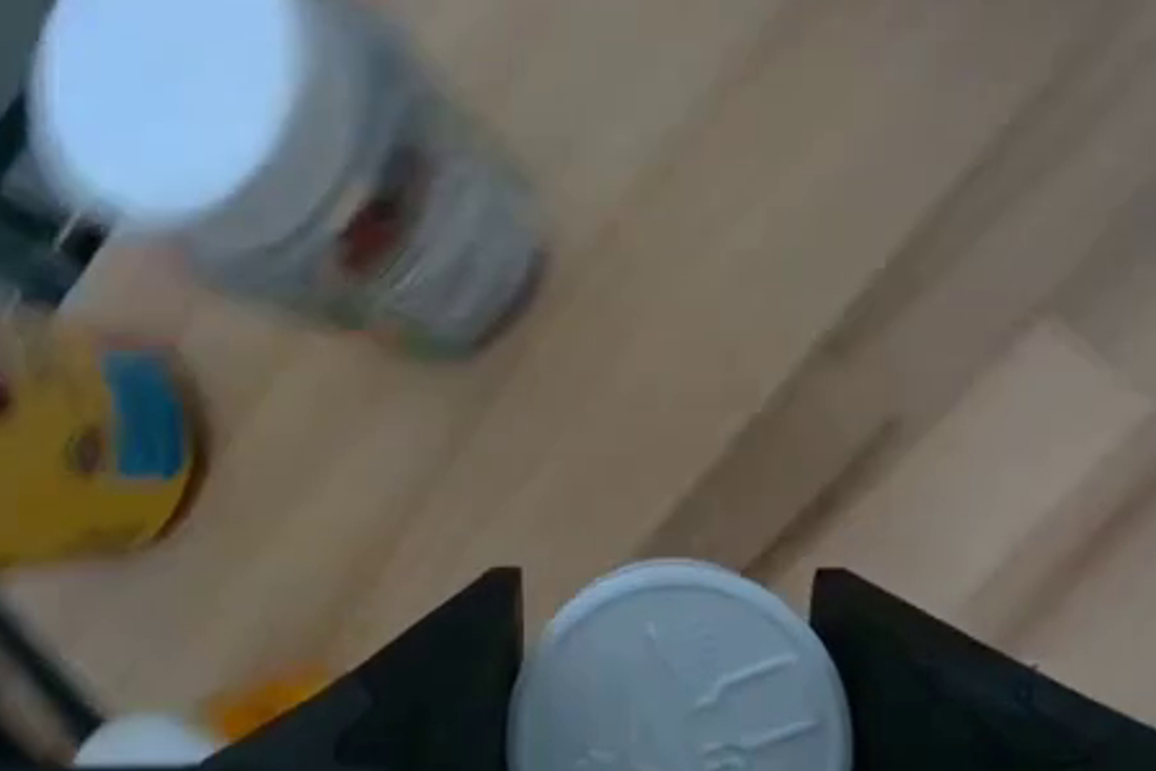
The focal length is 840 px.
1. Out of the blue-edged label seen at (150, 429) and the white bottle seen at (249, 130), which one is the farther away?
the blue-edged label
